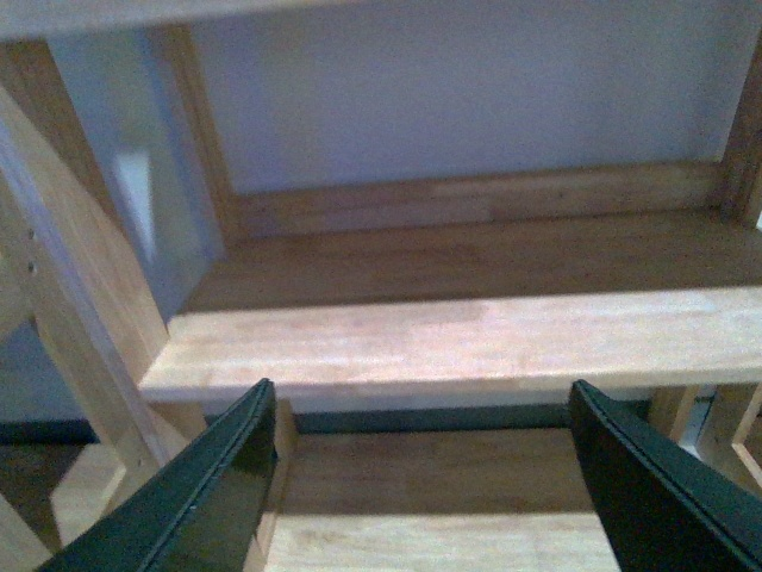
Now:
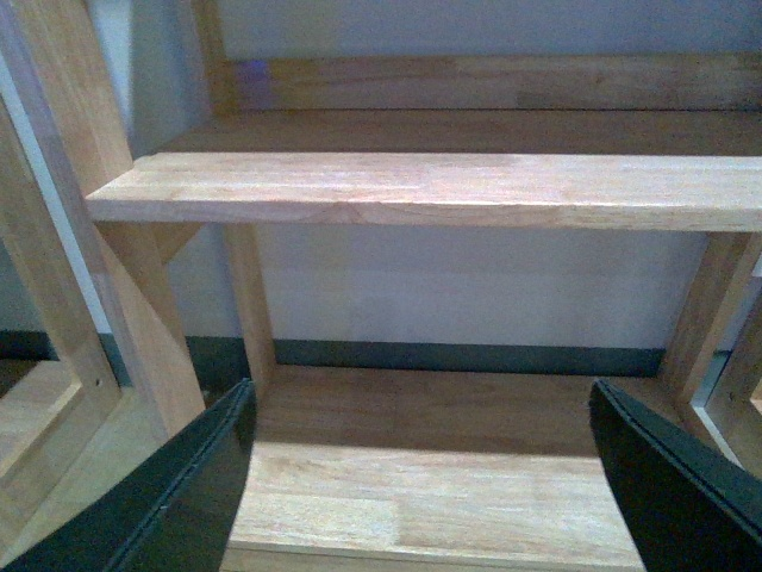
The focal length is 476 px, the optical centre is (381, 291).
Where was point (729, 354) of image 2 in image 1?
[711, 400]
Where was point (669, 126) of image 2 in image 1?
[622, 244]
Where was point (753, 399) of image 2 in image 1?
[733, 444]
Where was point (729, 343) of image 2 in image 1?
[709, 391]
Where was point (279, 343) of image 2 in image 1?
[299, 417]
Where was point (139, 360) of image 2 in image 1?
hidden
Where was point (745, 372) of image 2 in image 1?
[724, 422]
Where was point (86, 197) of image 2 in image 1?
[138, 386]
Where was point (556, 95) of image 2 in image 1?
[525, 209]
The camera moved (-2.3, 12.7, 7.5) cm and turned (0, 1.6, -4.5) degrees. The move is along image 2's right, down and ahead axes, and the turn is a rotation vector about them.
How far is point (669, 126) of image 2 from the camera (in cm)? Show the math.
Same point in image 1: (622, 244)
Lens distortion: small
With the camera's turn undone = (622, 244) rotated by (0, -1.6, 4.5) degrees = (608, 263)
Disparity in y = 263 − 126 = 137 px
Pixels from centre = 263 − 291 = -28 px
Depth = (focal length × move down − pixels from centre × move ahead) / disparity = (476 × 12.7 − (-28) × 7.5) / 137 = (6045.2 − (-210)) / 137 = 6255.2 / 137 = 45.7 cm
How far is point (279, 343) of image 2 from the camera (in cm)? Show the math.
Same point in image 1: (299, 417)
Lens distortion: small
With the camera's turn undone = (299, 417) rotated by (0, -1.6, 4.5) degrees = (276, 410)
Disparity in y = 410 − 343 = 67 px
Pixels from centre = 410 − 291 = 119 px
Depth = (focal length × move down − pixels from centre × move ahead) / disparity = (476 × 12.7 − 119 × 7.5) / 67 = (6045.2 − 892.5) / 67 = 5152.7 / 67 = 76.9 cm
